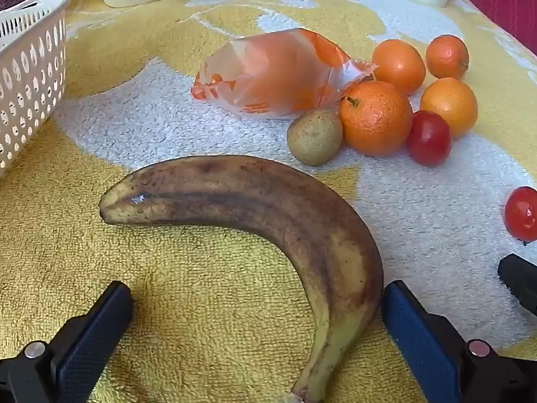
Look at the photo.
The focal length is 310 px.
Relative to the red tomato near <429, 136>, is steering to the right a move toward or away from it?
toward
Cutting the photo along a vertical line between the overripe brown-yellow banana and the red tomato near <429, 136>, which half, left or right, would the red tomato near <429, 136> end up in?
right
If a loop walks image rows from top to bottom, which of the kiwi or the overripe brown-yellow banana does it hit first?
the kiwi
